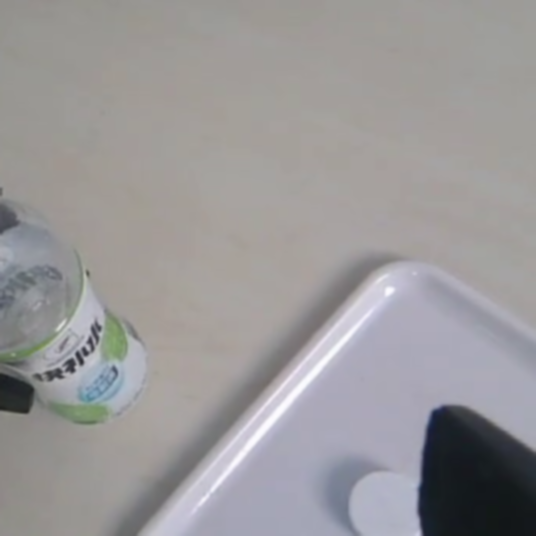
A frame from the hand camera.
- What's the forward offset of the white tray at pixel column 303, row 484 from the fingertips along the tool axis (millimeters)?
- 260 mm
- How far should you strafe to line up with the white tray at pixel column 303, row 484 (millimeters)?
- right: 75 mm
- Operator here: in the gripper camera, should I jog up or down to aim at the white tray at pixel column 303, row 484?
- down
